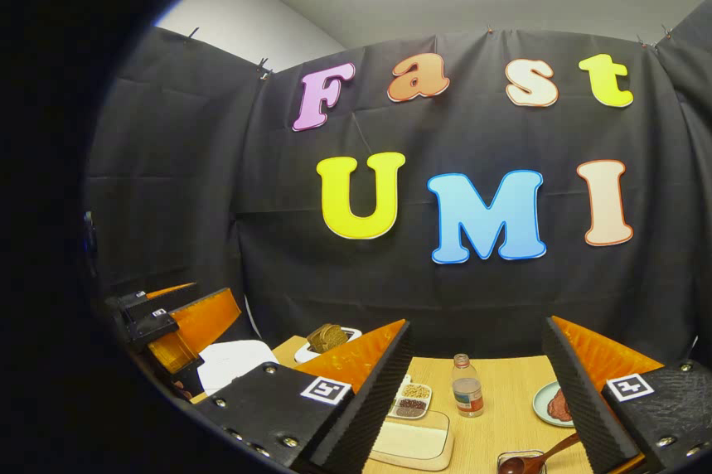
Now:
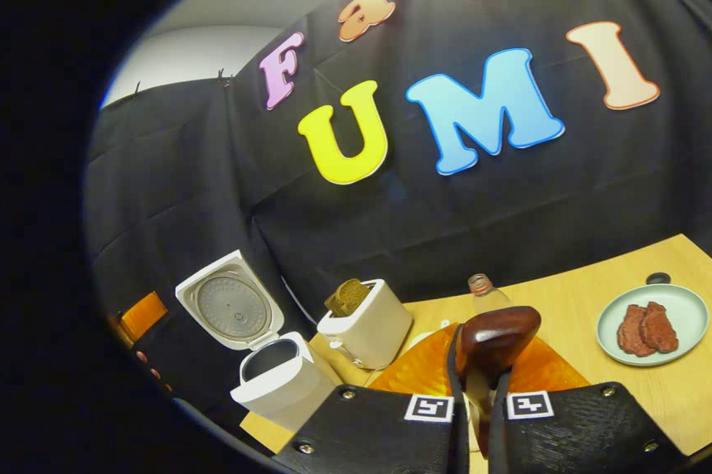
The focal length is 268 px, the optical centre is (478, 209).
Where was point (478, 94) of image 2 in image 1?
[487, 204]
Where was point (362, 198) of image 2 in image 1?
[353, 252]
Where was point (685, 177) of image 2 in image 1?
[629, 302]
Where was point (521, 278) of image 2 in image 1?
[476, 356]
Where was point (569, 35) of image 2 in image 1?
[580, 168]
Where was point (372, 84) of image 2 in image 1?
[400, 159]
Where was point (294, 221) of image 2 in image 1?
[278, 247]
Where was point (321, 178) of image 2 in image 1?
[322, 222]
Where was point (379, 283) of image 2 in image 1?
[356, 333]
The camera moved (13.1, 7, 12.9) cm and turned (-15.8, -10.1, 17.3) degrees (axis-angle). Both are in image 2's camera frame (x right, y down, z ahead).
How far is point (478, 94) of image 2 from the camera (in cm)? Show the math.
Same point in image 1: (487, 204)
Lens distortion: too large to triangulate
Estimated depth ~ 64.2 cm
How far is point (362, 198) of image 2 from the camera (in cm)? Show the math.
Same point in image 1: (353, 252)
Lens distortion: too large to triangulate
Estimated depth ~ 78.1 cm
